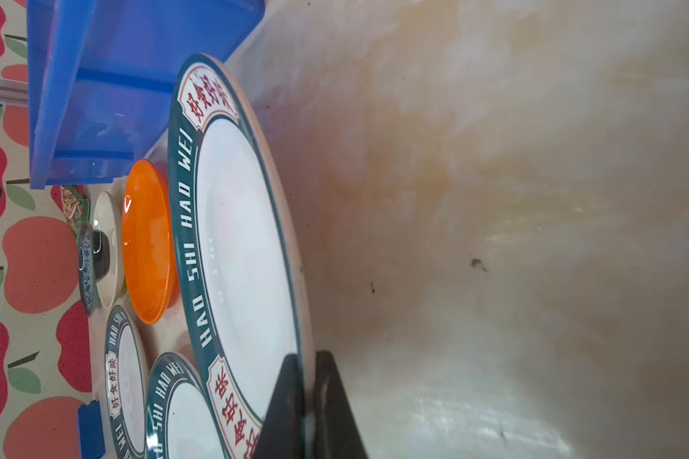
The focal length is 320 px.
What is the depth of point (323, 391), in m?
0.075
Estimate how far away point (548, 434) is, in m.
0.093
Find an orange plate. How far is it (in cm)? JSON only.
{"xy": [150, 273], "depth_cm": 33.1}
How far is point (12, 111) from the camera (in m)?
0.719
